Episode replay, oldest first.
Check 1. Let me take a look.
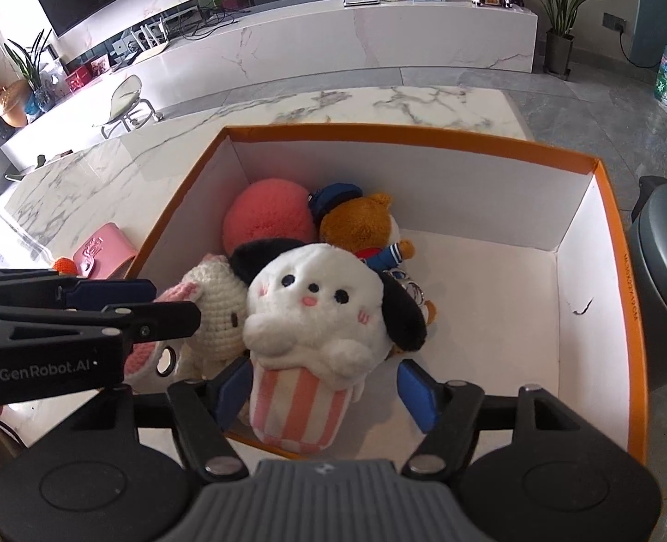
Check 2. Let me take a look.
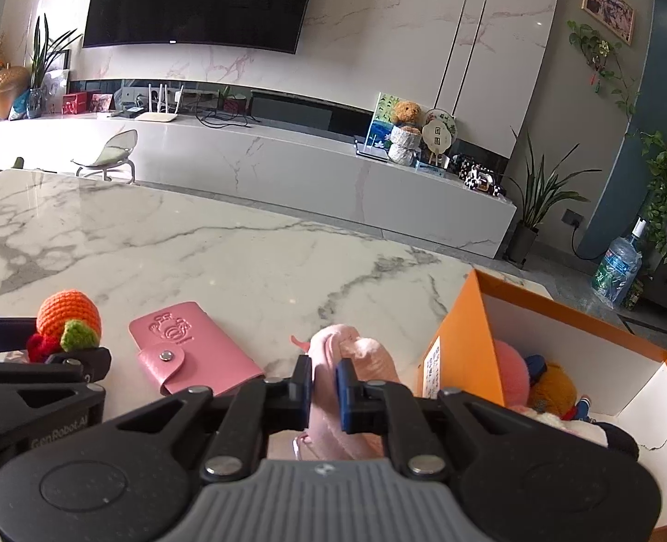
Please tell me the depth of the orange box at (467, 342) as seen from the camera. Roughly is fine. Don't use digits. twenty-two centimetres
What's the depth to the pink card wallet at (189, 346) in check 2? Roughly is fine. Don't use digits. twenty-five centimetres
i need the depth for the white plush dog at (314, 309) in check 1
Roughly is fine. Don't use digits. sixteen centimetres
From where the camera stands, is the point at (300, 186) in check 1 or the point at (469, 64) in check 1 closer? the point at (300, 186) in check 1
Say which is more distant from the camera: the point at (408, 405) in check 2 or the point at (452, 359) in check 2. the point at (452, 359) in check 2
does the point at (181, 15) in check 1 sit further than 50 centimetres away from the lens yes
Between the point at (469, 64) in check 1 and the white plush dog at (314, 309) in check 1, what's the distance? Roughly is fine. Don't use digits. one hundred fifty-four centimetres
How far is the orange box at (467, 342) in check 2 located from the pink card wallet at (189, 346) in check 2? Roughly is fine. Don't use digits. twenty centimetres
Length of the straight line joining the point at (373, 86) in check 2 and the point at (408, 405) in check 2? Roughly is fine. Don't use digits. one hundred sixty-eight centimetres
